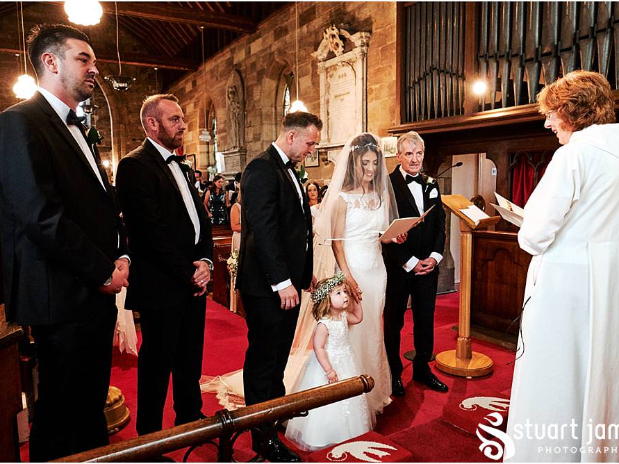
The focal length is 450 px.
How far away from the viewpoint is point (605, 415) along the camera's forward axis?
6.03ft

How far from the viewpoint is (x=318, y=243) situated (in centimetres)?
307

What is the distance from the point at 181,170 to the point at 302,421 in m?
1.49

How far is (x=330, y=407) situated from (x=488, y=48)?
3.80 meters

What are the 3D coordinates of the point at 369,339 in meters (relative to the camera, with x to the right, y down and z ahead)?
(0.37, 0.67, 2.82)

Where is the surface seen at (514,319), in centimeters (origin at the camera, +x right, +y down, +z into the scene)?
(194, 83, 430)

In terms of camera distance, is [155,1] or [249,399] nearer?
[249,399]

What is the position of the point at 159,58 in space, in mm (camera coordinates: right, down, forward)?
(-4214, -4885, 12659)

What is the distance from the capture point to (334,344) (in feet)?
8.37

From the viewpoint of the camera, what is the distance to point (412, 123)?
17.2ft

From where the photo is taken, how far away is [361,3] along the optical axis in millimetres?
6486

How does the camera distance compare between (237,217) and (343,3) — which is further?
(343,3)

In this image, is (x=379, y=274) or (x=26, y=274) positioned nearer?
(x=26, y=274)

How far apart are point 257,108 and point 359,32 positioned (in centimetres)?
386

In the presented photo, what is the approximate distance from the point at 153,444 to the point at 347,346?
172 centimetres

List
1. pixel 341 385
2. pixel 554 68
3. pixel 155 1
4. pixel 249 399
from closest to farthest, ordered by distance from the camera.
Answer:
pixel 341 385 → pixel 249 399 → pixel 554 68 → pixel 155 1

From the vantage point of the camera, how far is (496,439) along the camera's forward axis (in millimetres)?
2419

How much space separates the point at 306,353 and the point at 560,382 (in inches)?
74.4

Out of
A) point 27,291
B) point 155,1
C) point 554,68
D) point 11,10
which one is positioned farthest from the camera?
point 11,10

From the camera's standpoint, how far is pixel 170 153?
237cm

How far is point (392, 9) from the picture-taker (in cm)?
594

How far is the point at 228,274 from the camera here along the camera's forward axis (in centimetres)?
538

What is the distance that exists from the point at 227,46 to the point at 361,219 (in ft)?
31.7
